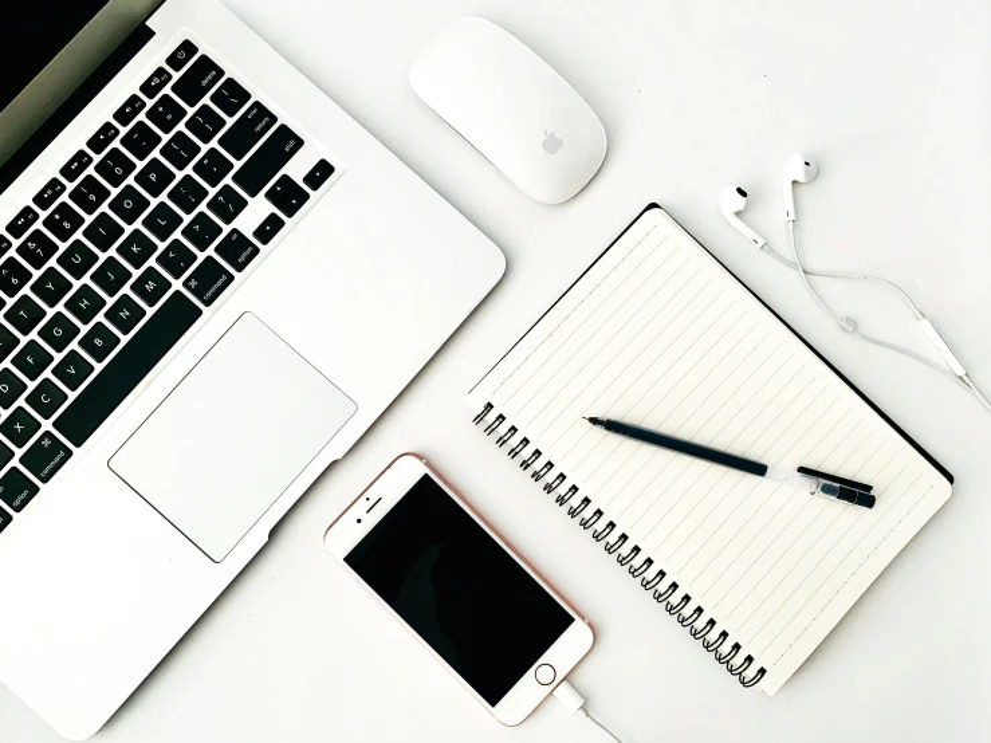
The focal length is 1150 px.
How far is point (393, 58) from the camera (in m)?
0.624
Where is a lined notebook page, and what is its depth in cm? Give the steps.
Position in the image: (720, 401)
Opposite edges: (567, 297), (861, 590)
Size in the image = sqrt((861 - 567)^2 + (590 - 297)^2) = 415 px
Actual size ≈ 21.3 cm
Distance = focal length * actual size / size in the image = 1150 * 21.3 / 415 = 59.0 cm
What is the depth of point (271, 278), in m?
0.588
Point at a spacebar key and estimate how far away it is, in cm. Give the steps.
Position in the image: (128, 369)
Opposite edges: (65, 436), (191, 299)
Size in the image = sqrt((191 - 65)^2 + (436 - 299)^2) = 186 px
Actual size ≈ 9.3 cm
Distance = focal length * actual size / size in the image = 1150 * 9.3 / 186 = 57.5 cm
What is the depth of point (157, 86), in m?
0.590
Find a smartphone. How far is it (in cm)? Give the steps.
Position in the image: (459, 589)
Opposite edges: (362, 492), (555, 686)
Size in the image = sqrt((555 - 362)^2 + (686 - 492)^2) = 274 px
Actual size ≈ 14.0 cm
Distance = focal length * actual size / size in the image = 1150 * 14.0 / 274 = 58.8 cm
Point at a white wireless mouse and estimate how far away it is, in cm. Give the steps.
Position in the image: (511, 107)
Opposite edges: (432, 38), (590, 179)
Size in the image = sqrt((590 - 432)^2 + (179 - 38)^2) = 212 px
Actual size ≈ 10.9 cm
Distance = focal length * actual size / size in the image = 1150 * 10.9 / 212 = 59.1 cm
